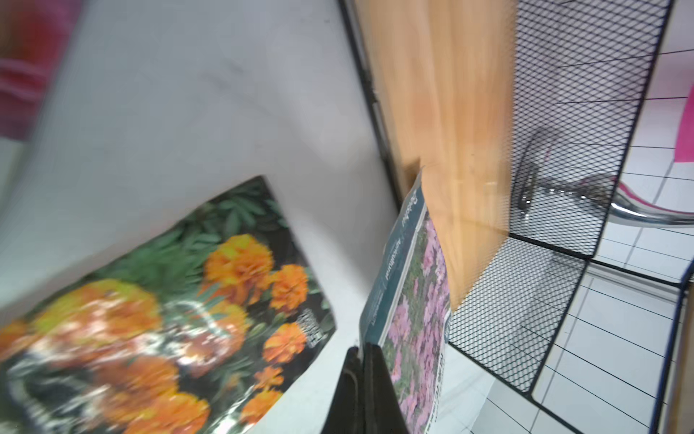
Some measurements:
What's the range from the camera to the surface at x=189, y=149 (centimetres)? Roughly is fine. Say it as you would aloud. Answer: Eight centimetres.
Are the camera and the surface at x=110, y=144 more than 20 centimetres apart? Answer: Nope.
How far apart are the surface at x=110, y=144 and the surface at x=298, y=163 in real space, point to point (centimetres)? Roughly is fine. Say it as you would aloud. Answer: Six centimetres.
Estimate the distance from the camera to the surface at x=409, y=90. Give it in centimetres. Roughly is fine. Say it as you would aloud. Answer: Thirteen centimetres.
